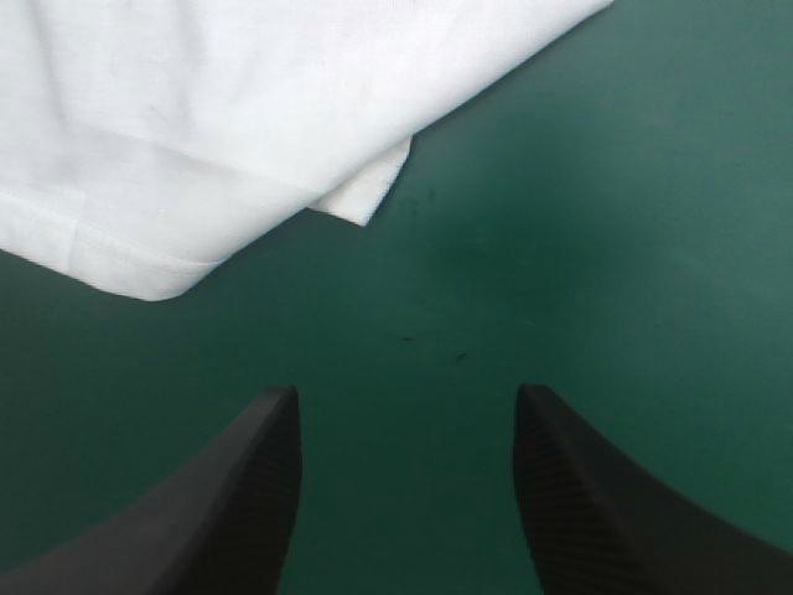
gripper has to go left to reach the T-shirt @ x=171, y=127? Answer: Yes.
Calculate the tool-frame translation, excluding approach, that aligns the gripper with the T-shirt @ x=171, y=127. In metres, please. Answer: 0.077 m left, then 0.045 m up.
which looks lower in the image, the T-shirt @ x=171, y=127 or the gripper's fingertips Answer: The gripper's fingertips.
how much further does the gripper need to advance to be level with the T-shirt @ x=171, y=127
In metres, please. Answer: 0.106 m.
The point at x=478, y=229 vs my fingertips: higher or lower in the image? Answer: Higher.
